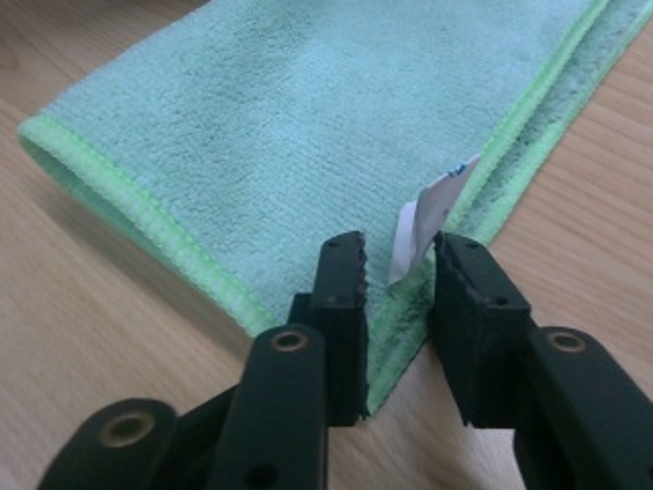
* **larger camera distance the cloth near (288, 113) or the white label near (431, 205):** the cloth
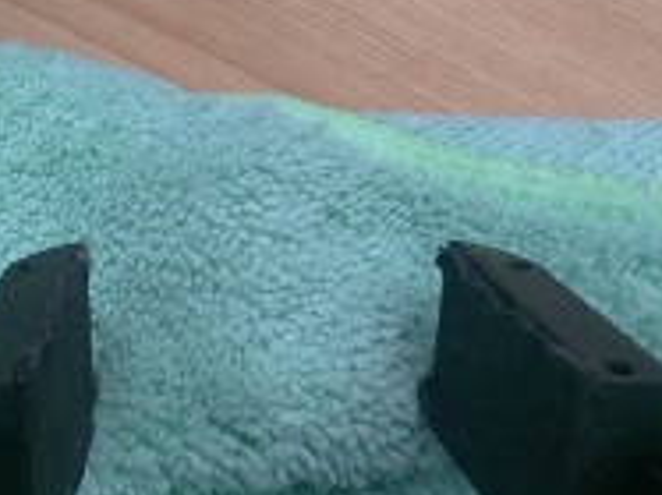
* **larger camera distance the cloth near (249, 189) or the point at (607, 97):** the point at (607, 97)
